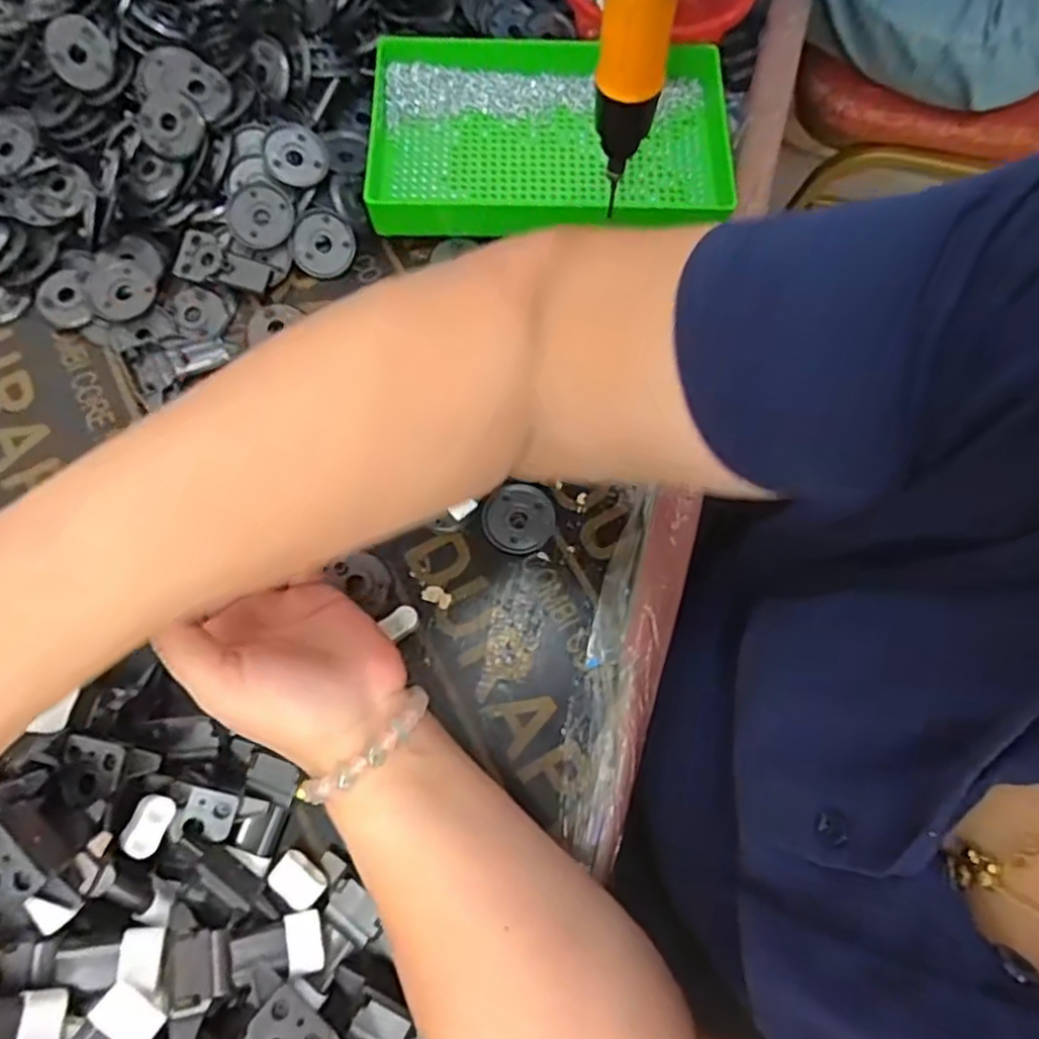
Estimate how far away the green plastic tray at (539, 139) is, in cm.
48.6
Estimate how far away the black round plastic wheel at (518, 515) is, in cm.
41.9
